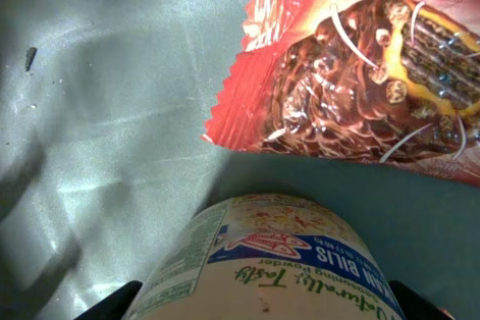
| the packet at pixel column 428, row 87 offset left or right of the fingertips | right by 3.9 cm |
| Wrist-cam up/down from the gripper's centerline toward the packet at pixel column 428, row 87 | up |
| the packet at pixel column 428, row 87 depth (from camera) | 7.3 cm |
